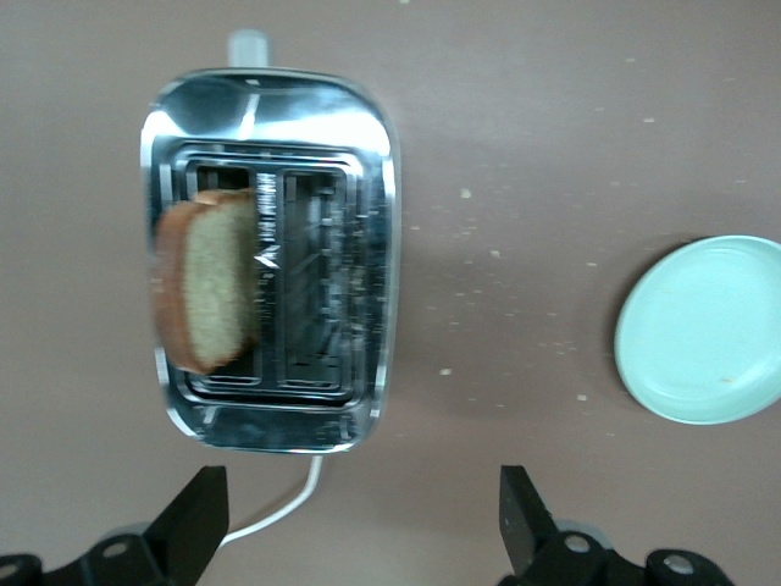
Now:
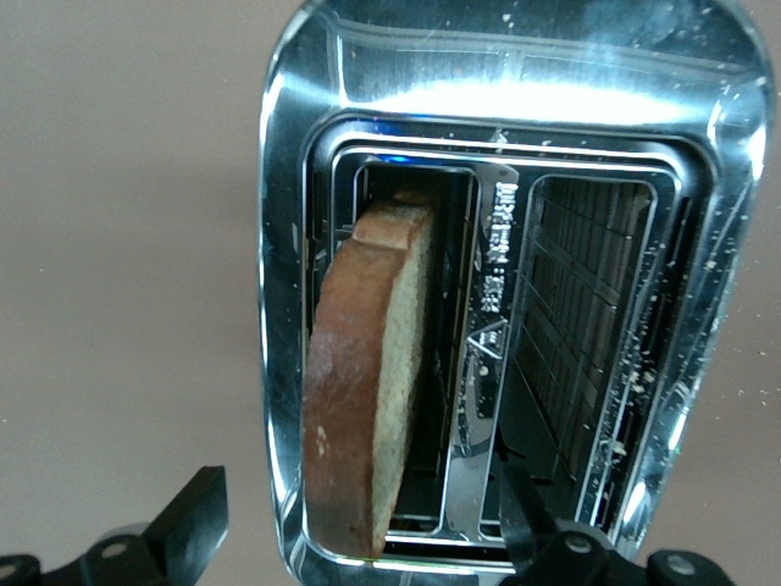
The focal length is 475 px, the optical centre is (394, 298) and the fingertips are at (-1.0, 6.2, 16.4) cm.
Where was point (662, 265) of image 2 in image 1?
[352, 216]
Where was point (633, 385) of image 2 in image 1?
[351, 283]
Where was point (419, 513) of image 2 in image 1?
[248, 375]
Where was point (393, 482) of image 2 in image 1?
[218, 338]
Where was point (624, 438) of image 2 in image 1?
[356, 319]
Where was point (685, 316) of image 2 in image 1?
[368, 241]
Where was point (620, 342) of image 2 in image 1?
[340, 259]
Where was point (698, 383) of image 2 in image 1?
[388, 282]
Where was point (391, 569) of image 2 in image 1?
[230, 408]
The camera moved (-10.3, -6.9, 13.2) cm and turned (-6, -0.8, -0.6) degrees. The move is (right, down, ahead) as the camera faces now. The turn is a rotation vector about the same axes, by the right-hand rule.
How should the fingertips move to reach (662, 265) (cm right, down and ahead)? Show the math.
Match in image 1: (352, 216)
Lens distortion: small
With the camera's turn undone = (352, 216) rotated by (6, 0.8, 0.6) degrees = (359, 163)
Parallax in x = 359 − 662 = -303 px
Pixels from centre = 359 − 394 = -35 px
Depth = (focal length × move right − pixels from centre × move ahead) ÷ parallax = (475 × (-10.3) − (-35) × 13.2) ÷ (-303) = (-4892.5 − (-462)) ÷ (-303) = -4430.5 ÷ (-303) = 14.6 cm
Right of the camera = (x − centre x) × depth ÷ focal length = (662 − 394) × 14.6 ÷ 475 = 8.2 cm
Down from the camera = (y − centre y) × depth ÷ focal length = (265 − 298) × 14.6 ÷ 475 = -1.0 cm
From the fingertips = (right, down, depth) − fingertips = (8.2, -1.0, 14.6) − (-1.0, 6.2, 16.4) = (9.2, -7.2, -1.8) cm
Would closing now pinch that exact spot? no
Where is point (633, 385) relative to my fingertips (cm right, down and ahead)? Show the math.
Match in image 1: (351, 283)
Lens distortion: small
With the camera's turn undone = (351, 283) rotated by (6, 0.8, 0.6) degrees = (358, 232)
Parallax in x = 358 − 633 = -275 px
Pixels from centre = 358 − 394 = -36 px
Depth = (focal length × move right − pixels from centre × move ahead) ÷ parallax = (475 × (-10.3) − (-36) × 13.2) ÷ (-275) = (-4892.5 − (-475.2)) ÷ (-275) = -4417.3 ÷ (-275) = 16.1 cm
Right of the camera = (x − centre x) × depth ÷ focal length = (633 − 394) × 16.1 ÷ 475 = 8.1 cm
Down from the camera = (y − centre y) × depth ÷ focal length = (385 − 298) × 16.1 ÷ 475 = 2.9 cm
From the fingertips = (right, down, depth) − fingertips = (8.1, 2.9, 16.1) − (-1.0, 6.2, 16.4) = (9.1, -3.3, -0.3) cm
Would closing now pinch that exact spot? no
